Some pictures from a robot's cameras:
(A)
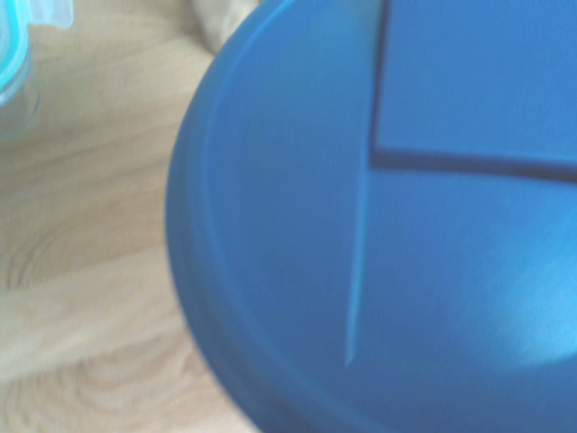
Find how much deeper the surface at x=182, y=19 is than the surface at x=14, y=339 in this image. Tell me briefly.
It's 7.0 cm farther away.
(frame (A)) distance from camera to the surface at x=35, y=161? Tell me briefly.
Looks like 34.3 cm.
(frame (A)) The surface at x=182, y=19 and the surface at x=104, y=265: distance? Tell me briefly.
Around 17.6 cm.
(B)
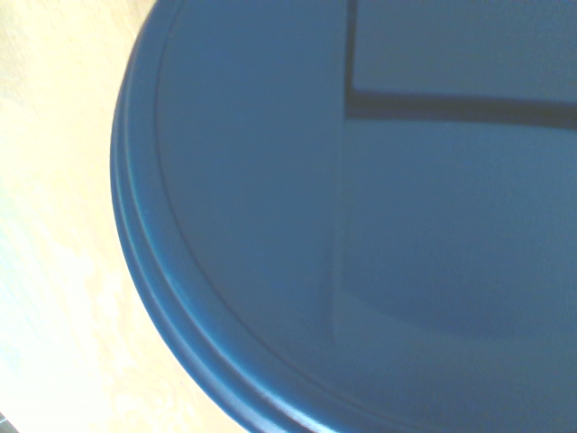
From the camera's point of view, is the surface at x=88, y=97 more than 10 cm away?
Yes.
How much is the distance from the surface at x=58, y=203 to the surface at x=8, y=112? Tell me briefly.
approx 7.2 cm
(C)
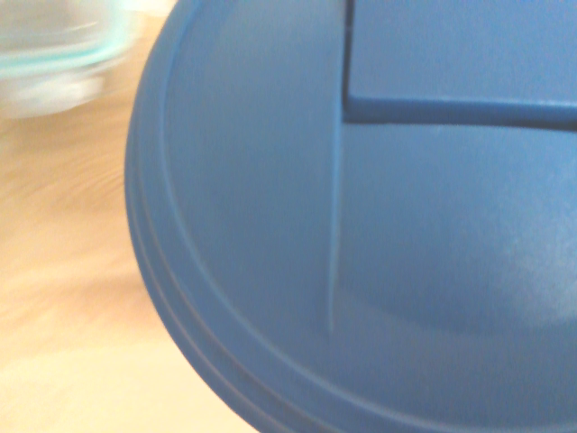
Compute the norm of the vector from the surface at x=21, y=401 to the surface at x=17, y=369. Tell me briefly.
They're about 2.0 cm apart.
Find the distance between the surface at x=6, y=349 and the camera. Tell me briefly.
I'd estimate 36.9 cm.
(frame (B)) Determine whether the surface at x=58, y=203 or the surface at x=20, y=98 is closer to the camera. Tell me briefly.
It looks like the surface at x=20, y=98 is nearer.
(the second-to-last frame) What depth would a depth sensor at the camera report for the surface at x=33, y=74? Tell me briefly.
Roughly 29.9 cm.
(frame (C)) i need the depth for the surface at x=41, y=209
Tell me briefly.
It's 40.3 cm away.
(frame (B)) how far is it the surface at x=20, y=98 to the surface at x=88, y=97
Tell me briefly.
Looks like 3.6 cm.
